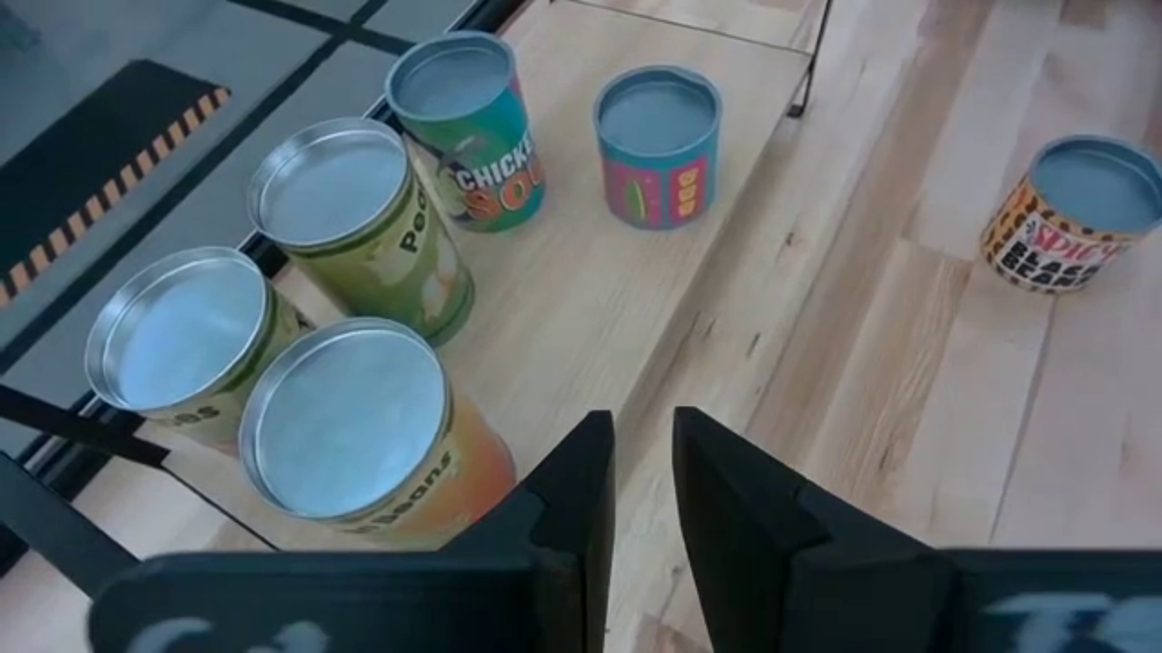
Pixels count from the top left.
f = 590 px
### For a viewer looking at a mirror reflection of this photo, which item sits on the right-hand side, the silver-topped can at pixel (x=195, y=325) or the bluish can at pixel (x=659, y=106)?
the silver-topped can

### Suppose the picture is mirrored left-to-right. Is the bluish can at pixel (x=659, y=106) then to the right or left of the silver-topped can at pixel (x=195, y=325)?
left

